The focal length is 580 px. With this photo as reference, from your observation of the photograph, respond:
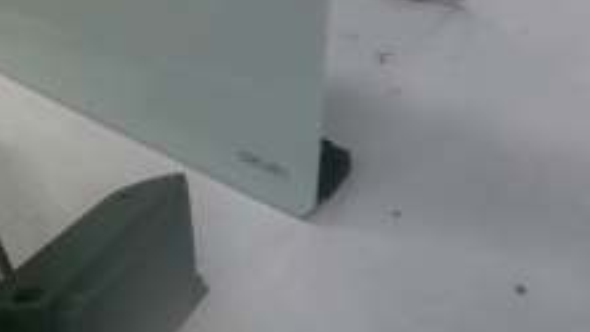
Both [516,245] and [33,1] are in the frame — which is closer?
[516,245]

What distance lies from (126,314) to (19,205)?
6.66 inches

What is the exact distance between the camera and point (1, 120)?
0.881 feet

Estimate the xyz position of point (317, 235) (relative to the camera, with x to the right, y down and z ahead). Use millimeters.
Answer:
(8, 22, 188)

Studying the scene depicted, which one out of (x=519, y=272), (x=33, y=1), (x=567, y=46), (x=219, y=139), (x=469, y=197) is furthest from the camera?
(x=33, y=1)

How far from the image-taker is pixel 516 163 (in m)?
0.191

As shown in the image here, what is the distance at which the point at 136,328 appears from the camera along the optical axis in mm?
79

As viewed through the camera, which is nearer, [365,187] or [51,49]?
[365,187]

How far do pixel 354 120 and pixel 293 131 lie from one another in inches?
1.90

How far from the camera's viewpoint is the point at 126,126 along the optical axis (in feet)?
0.790

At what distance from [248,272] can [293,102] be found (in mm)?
55

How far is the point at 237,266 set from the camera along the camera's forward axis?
18.6 cm

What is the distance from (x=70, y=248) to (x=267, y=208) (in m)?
0.126

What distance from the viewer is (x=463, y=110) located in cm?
21.6

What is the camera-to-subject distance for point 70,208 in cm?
22.1

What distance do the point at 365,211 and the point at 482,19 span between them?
0.121m

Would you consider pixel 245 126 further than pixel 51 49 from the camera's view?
No

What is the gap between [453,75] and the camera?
0.231 metres

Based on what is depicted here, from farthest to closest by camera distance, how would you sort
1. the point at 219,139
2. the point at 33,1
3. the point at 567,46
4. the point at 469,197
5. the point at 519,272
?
1. the point at 33,1
2. the point at 567,46
3. the point at 219,139
4. the point at 469,197
5. the point at 519,272

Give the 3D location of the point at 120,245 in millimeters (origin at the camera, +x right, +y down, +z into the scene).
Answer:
(-21, 10, 77)

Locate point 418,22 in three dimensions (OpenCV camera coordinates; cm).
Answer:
(5.7, -6.7, 26.3)

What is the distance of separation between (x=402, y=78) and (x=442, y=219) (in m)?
0.076

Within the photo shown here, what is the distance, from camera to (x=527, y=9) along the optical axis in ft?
0.837
